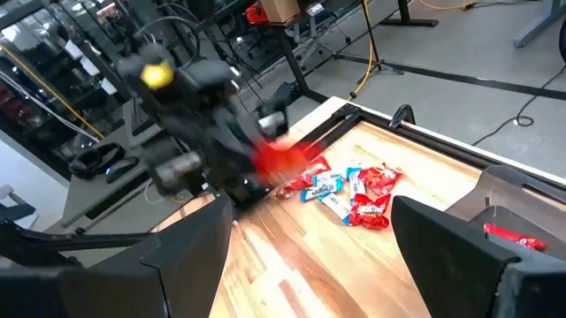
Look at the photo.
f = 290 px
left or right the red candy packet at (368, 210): right
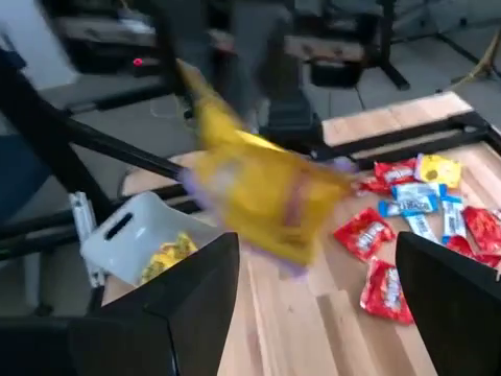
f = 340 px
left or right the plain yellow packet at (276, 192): left
